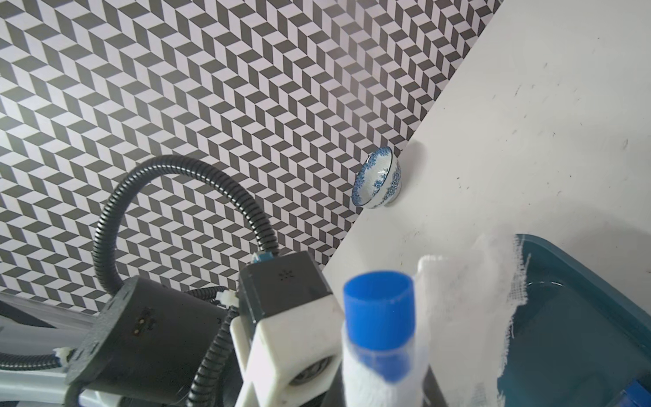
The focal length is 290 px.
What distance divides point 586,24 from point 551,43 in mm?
40

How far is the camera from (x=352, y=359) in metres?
0.066

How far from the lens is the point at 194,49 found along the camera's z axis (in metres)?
0.504

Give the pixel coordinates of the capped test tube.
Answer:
[378, 313]

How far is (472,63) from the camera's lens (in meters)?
0.502

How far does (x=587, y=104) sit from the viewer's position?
0.287m

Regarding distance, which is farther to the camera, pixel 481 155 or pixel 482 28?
pixel 482 28

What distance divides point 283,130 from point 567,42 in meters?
0.463

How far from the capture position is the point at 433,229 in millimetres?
400

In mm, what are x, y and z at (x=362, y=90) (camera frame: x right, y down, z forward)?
(78, -206, 566)

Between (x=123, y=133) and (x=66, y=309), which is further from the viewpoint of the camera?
(x=66, y=309)

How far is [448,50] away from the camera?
0.555 meters

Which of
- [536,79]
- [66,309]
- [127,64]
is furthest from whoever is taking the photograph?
[66,309]

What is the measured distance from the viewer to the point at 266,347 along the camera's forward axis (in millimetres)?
101

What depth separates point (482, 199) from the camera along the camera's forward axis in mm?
353

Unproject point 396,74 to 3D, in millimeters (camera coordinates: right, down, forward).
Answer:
(145, -237, 562)

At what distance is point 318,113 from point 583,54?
0.412 metres

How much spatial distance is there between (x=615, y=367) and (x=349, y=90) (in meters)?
0.516
